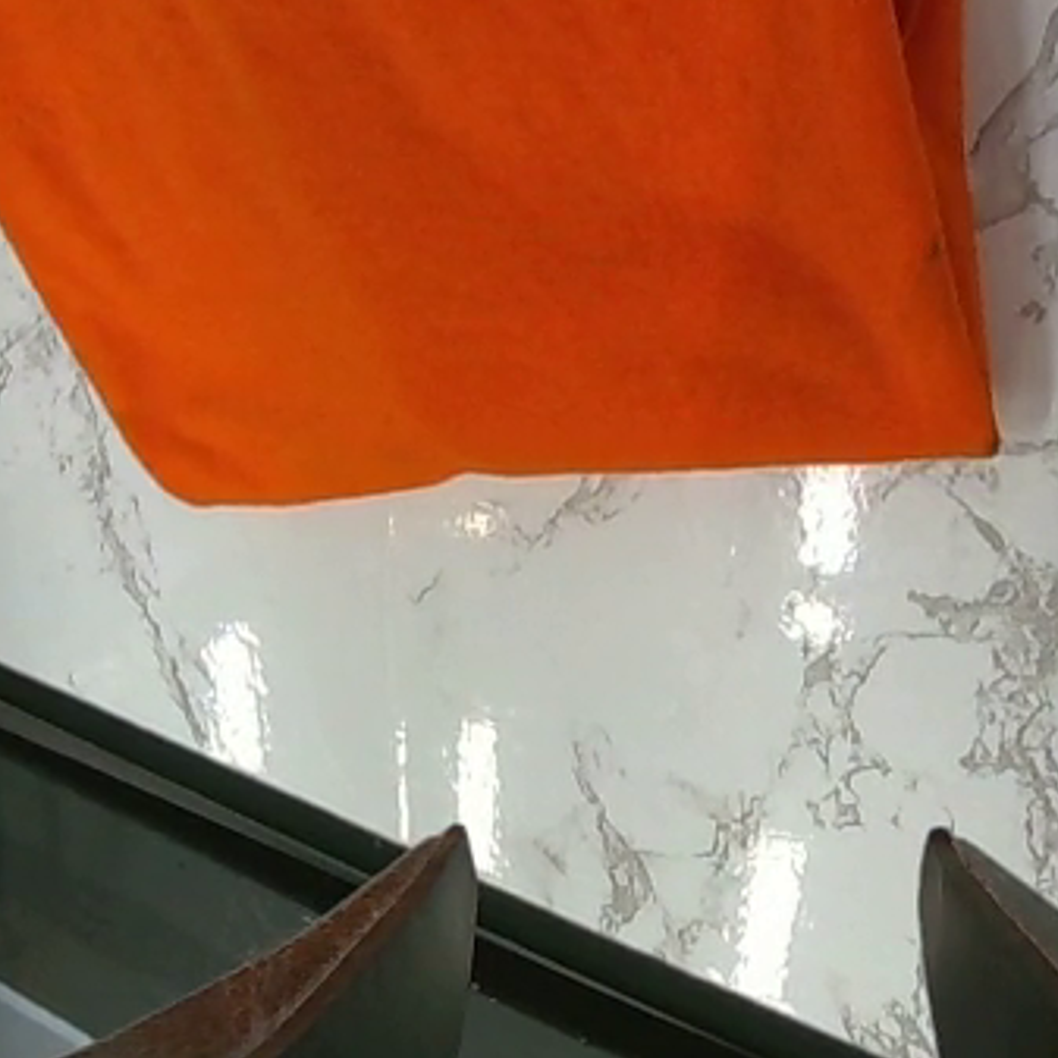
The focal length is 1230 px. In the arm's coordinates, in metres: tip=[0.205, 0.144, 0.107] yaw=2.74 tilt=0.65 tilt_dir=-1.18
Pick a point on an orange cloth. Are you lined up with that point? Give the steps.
Orange cloth: pixel (372, 215)
Spot straight below the gripper: (950, 615)
Offset right in the image ≈ -0.103 m
Offset up in the image ≈ 0.069 m
Image right, in the arm's axes = (cos(yaw), sin(yaw)) = (cos(2.74), sin(2.74)) = (-0.920, 0.391)
Image up, in the arm's axes = (-sin(yaw), cos(yaw)) = (-0.391, -0.920)
Move = offset right * image right + offset up * image up = -0.103 * (-0.920, 0.391) + 0.069 * (-0.391, -0.920) = (0.068, -0.104) m
Goal = tip + move = (0.205, 0.144) + (0.068, -0.104) = (0.273, 0.040) m
Distance to move = sqrt(0.068^2 + (-0.104)^2) = 0.124 m
Lined up (within 0.02 m)? 0.124 >= 0.02, so no
